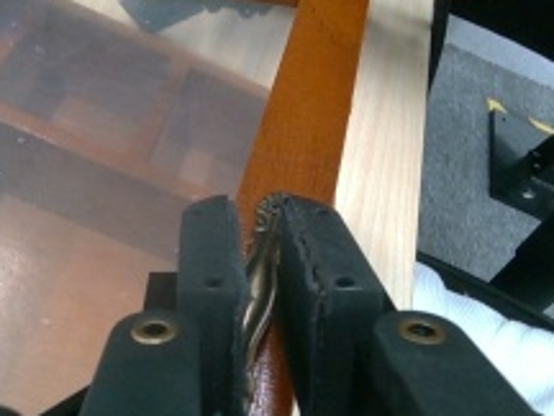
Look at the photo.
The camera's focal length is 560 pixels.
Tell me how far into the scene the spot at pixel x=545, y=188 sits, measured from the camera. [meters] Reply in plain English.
The camera is 1.53 meters from the spot at pixel x=545, y=188.
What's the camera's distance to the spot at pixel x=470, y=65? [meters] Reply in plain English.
Close to 1.76 meters.
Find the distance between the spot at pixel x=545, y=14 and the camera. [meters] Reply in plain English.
1.50 meters or so.
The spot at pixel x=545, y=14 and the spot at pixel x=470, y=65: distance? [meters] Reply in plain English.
Around 0.29 meters, point to point.
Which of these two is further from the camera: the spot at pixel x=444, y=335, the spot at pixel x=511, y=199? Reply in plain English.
Probably the spot at pixel x=511, y=199.
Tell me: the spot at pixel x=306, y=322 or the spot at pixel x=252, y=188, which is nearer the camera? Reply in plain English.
Closer: the spot at pixel x=306, y=322
